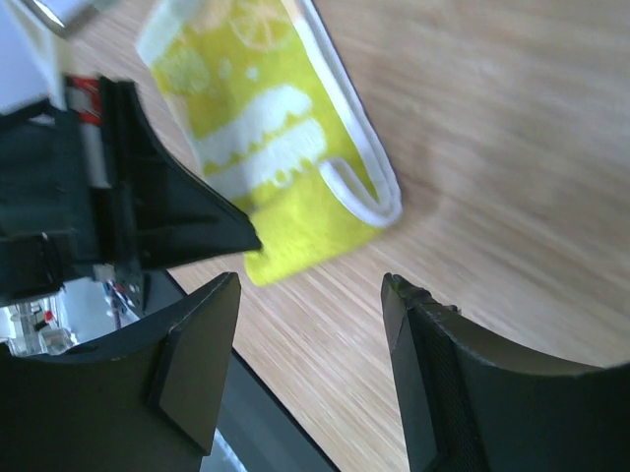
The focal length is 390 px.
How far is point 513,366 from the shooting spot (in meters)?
0.07

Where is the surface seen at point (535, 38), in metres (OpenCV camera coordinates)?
(0.077, -0.069, 0.134)

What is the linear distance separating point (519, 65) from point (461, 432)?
128 millimetres

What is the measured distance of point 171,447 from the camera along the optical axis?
0.08 metres

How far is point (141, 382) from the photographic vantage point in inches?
2.70

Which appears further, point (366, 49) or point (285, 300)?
point (285, 300)

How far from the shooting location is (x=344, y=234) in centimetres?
19.4

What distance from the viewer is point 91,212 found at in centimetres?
17.7

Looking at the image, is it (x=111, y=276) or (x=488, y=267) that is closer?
(x=488, y=267)

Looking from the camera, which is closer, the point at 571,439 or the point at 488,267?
the point at 571,439

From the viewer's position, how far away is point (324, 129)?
0.19 meters

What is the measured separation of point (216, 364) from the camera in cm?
11.7

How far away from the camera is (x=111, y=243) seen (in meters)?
0.19

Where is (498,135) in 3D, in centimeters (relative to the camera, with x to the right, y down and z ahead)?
(7.1, -3.9, 14.9)

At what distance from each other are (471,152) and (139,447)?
0.15m

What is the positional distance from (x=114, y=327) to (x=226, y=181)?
422mm

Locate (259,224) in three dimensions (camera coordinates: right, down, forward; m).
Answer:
(-0.035, -0.007, 0.237)

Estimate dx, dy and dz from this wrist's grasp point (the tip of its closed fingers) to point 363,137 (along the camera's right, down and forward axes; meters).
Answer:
(0.025, -0.065, 0.033)

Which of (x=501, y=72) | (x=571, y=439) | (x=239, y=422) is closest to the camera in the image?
(x=571, y=439)

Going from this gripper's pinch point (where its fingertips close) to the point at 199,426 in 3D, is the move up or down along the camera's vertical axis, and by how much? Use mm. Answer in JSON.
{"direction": "down", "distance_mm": 33}

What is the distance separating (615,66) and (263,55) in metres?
0.16

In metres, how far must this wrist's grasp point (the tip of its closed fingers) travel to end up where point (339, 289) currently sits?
0.08

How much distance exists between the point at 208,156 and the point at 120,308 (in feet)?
1.15

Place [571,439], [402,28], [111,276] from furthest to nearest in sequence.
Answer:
[111,276]
[402,28]
[571,439]

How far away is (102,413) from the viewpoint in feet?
0.19

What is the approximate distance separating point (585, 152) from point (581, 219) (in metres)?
0.02

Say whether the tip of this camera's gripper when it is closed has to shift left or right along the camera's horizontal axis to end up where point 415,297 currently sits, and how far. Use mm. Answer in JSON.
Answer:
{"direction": "right", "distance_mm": 33}
